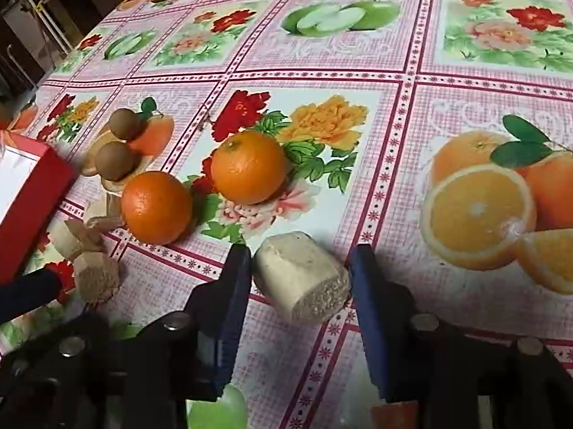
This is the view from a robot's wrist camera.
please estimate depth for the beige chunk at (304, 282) Around 4.2 inches.
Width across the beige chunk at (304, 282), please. Around 1.0 inches.
